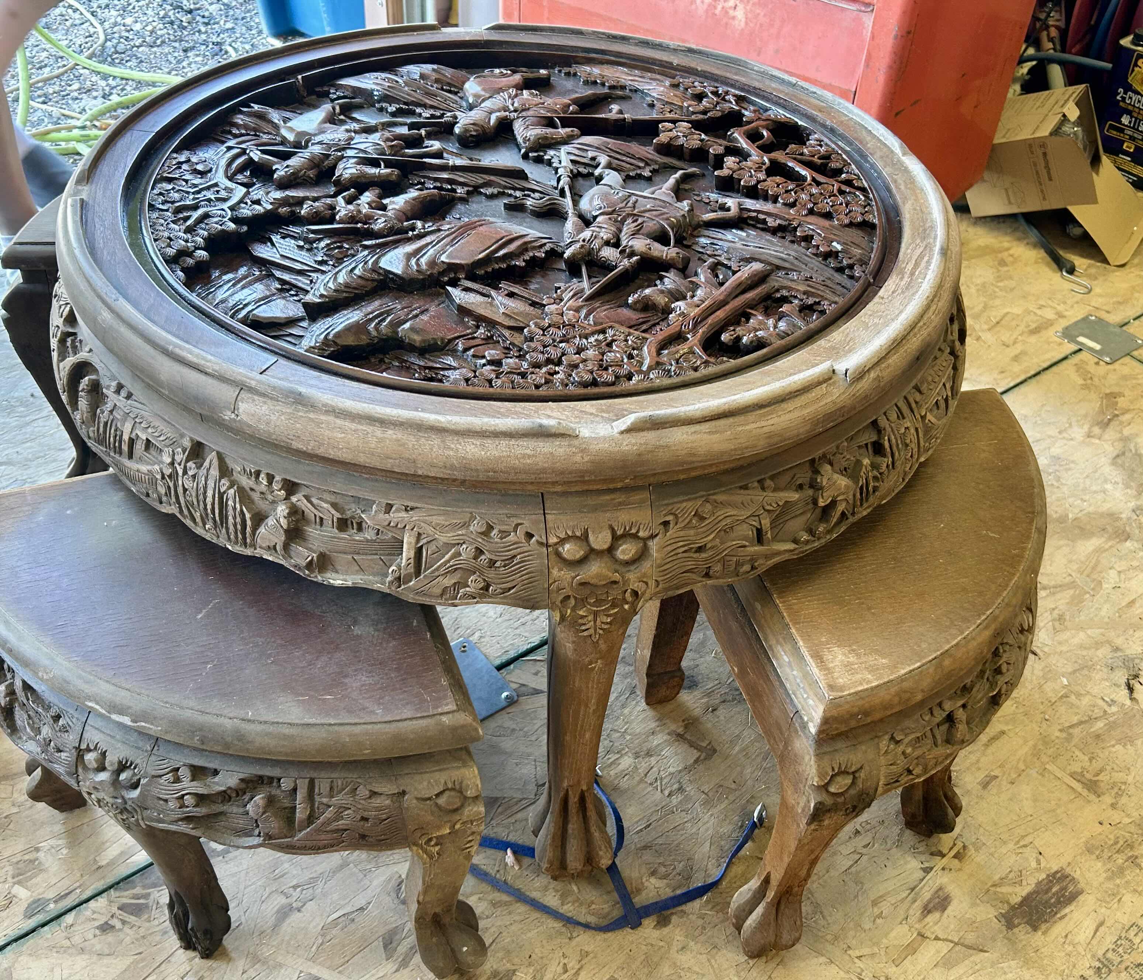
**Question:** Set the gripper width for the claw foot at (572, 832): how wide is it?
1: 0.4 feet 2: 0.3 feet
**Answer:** 2: 0.3 feet

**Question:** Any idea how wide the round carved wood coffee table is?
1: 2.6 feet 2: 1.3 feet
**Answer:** 1: 2.6 feet

